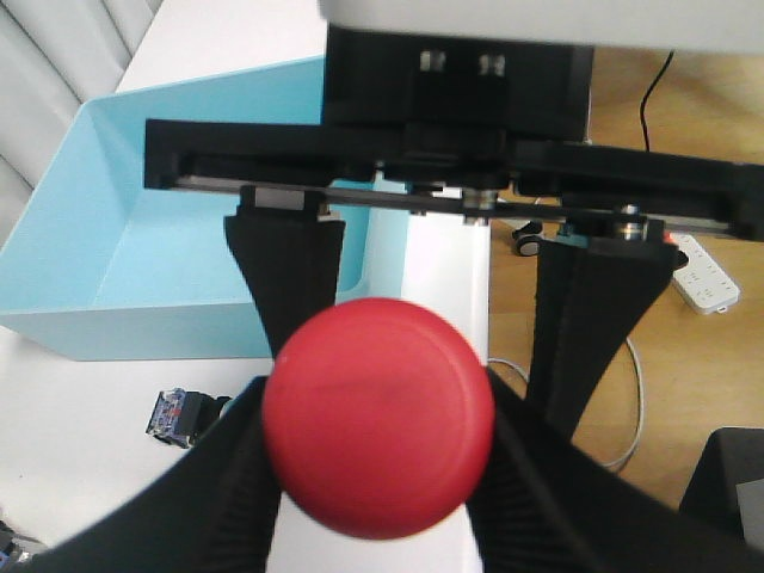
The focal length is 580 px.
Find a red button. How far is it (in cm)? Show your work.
Pixel: (377, 402)
Endpoints: (348, 303), (409, 533)
Apparent size = √((409 − 348)² + (533 − 303)²) = 238 px
Real size ≈ 3.8 cm
Distance = focal length × real size / apparent size = 580 × 3.8 / 238 = 9.3 cm
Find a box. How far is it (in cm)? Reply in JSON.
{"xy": [117, 269], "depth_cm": 55.9}
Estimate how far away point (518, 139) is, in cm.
13.3
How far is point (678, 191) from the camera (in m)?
0.144
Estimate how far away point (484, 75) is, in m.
0.126
